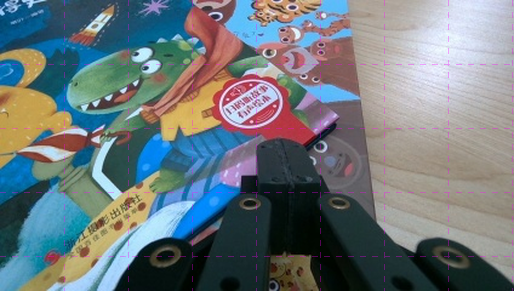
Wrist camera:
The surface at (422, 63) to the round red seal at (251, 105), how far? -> The distance of the surface at (422, 63) from the round red seal at (251, 105) is about 129 mm.
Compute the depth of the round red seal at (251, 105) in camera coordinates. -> The distance from the camera to the round red seal at (251, 105) comes out to 114 mm.
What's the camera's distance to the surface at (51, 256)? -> The depth of the surface at (51, 256) is 84 mm.
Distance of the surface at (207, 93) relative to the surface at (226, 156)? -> From the surface at (226, 156) to the surface at (207, 93) it is 38 mm.
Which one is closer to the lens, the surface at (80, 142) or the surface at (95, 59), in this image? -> Comparing how far the surface at (80, 142) and the surface at (95, 59) are from the camera, the nearer is the surface at (80, 142).
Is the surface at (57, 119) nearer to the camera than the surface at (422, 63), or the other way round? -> Of the surface at (422, 63) and the surface at (57, 119), nearest the camera position is the surface at (57, 119).
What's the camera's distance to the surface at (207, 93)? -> The photo places the surface at (207, 93) at a depth of 121 mm.
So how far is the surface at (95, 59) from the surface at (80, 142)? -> In the real scene, the surface at (95, 59) and the surface at (80, 142) are separated by 72 mm, point to point.
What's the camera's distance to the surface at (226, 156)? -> The z-distance from the camera to the surface at (226, 156) is 98 mm.
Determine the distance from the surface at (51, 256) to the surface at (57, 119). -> Taking depth into account, the surface at (51, 256) and the surface at (57, 119) are 64 mm apart.
